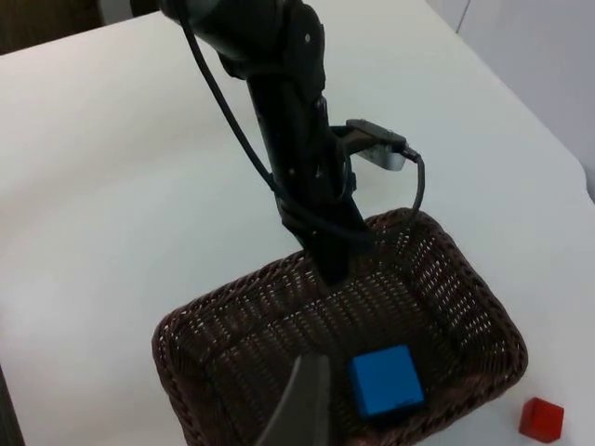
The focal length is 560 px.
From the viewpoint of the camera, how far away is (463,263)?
0.552m

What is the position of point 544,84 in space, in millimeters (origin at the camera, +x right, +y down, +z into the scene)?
(313, -196, 722)

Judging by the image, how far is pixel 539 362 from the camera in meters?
0.578

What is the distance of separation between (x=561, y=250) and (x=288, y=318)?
326 mm

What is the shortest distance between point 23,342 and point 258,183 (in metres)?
0.293

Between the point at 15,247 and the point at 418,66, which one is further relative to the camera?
the point at 418,66

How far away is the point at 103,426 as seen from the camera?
0.508m

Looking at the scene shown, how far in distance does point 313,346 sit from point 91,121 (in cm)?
38.0

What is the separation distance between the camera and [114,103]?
27.47 inches

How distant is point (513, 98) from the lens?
0.766 m

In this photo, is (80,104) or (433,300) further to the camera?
(80,104)

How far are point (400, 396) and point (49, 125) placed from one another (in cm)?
50.0

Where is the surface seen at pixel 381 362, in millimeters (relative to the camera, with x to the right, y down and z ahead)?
(74, 108, 494)

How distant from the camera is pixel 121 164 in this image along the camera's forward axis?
2.144ft

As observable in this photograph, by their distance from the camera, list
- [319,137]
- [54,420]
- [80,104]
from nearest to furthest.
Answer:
[319,137] → [54,420] → [80,104]

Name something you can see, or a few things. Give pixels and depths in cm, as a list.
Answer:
- red block [540, 418]: 52.1 cm
- basket [178, 328]: 49.8 cm
- large blue block [387, 381]: 48.7 cm

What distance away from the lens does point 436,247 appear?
22.20 inches

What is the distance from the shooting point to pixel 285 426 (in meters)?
0.086
